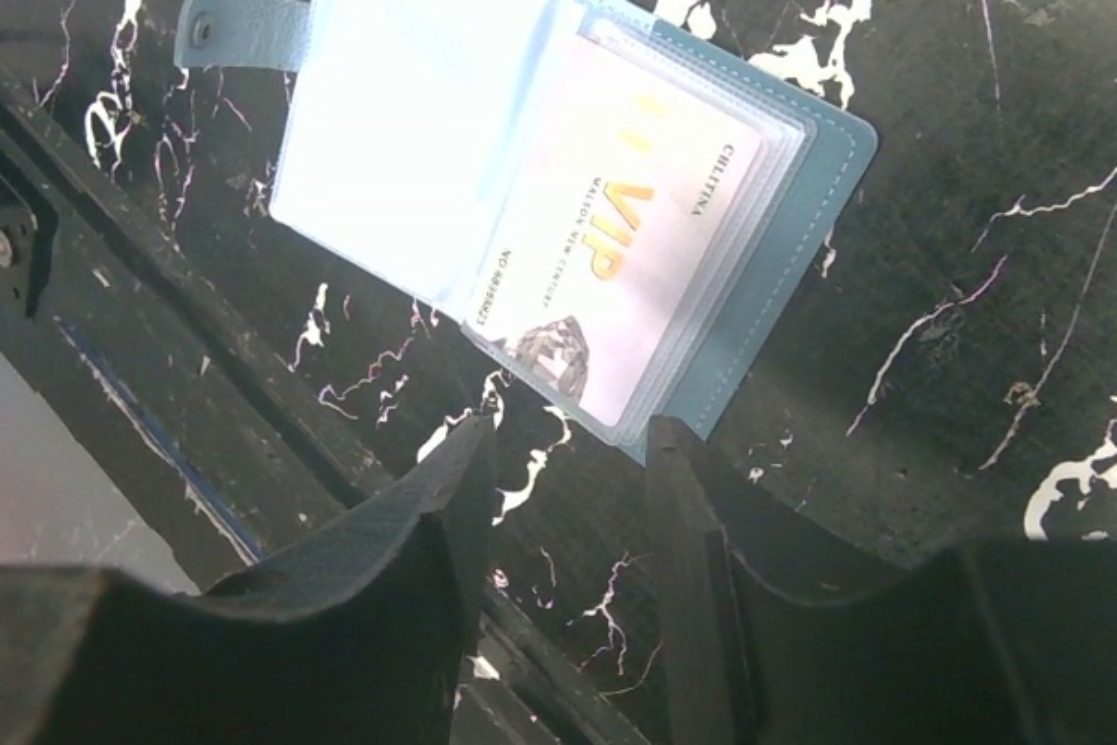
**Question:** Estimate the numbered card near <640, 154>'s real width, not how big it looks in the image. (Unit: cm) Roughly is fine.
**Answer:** 5

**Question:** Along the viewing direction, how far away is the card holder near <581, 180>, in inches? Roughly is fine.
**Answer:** 8

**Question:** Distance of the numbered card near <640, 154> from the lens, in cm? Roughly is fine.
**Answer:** 19

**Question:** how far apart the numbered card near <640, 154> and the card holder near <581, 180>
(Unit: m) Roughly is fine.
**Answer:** 0.02

